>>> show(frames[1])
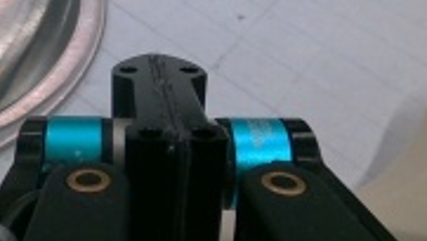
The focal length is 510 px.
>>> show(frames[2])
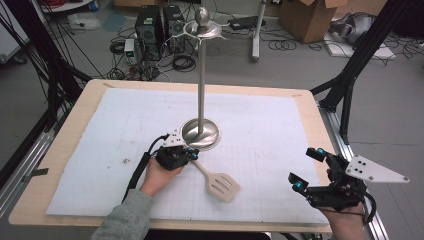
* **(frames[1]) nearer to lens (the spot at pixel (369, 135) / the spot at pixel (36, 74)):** the spot at pixel (36, 74)
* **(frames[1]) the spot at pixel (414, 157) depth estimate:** 0.156 meters
